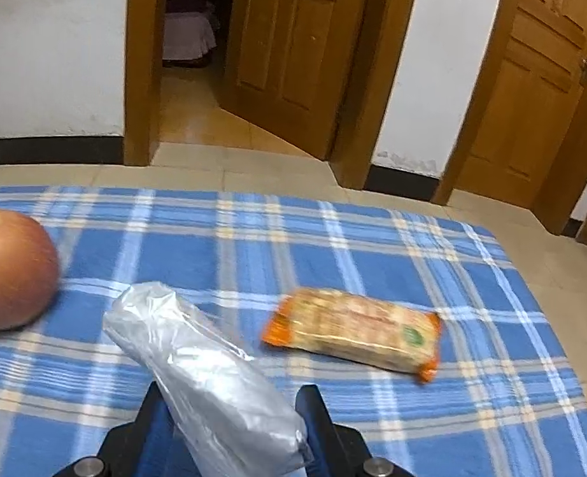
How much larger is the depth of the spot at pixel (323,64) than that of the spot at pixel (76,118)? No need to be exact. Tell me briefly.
Roughly 0.3m farther from the camera.

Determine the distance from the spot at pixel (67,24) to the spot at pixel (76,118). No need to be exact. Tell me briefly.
It's about 0.4m.

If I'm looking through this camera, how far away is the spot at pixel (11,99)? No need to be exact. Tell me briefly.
The spot at pixel (11,99) sits about 1.2m away.

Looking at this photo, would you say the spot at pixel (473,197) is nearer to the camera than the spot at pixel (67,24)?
No.

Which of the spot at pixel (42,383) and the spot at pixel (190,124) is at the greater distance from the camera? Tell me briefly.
The spot at pixel (190,124) is further away.

